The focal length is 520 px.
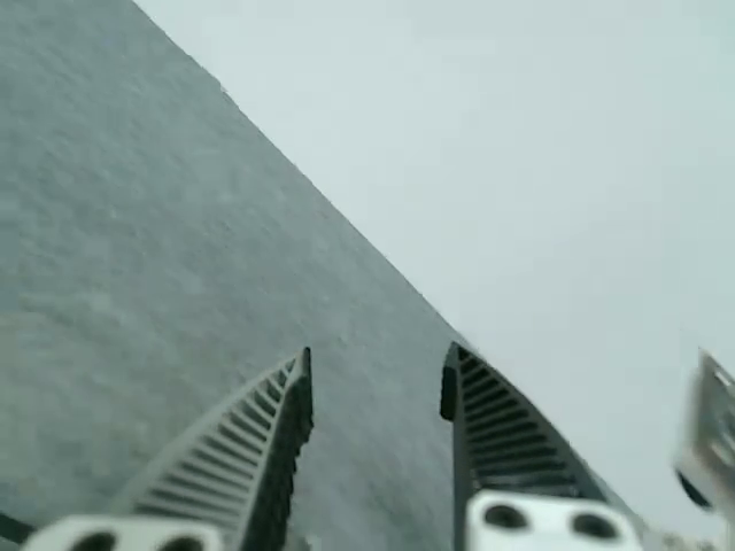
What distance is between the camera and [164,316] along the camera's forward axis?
0.842 feet

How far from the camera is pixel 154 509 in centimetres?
7.7

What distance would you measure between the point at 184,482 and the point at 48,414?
13.8 centimetres

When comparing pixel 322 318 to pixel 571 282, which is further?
pixel 571 282

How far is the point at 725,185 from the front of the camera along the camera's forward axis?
0.450 m

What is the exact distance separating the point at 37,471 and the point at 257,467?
0.135 meters

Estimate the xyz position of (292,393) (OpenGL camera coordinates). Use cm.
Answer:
(-1.5, -2.4, -10.9)

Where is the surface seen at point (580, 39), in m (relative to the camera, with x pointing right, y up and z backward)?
(0.165, 0.182, -0.398)

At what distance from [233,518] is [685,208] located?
50.1cm

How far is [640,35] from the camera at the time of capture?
0.393 m

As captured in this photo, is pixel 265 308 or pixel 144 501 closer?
pixel 144 501

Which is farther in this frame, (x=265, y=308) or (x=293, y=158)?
(x=293, y=158)

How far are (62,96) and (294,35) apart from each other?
187 millimetres

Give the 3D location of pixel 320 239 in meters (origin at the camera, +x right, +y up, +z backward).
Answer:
(-0.036, 0.031, -0.425)

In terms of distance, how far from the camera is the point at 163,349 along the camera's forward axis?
245mm

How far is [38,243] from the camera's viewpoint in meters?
0.225

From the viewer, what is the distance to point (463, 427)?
0.100 metres

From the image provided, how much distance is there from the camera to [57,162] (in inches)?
10.14

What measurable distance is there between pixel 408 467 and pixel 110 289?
0.214m

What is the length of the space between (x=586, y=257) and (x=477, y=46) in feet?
0.728

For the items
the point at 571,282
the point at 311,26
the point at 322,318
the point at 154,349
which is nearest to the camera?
the point at 154,349

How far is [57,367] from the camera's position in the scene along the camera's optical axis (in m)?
0.202

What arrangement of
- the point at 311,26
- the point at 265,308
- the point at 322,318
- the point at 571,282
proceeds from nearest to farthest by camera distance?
1. the point at 265,308
2. the point at 322,318
3. the point at 311,26
4. the point at 571,282
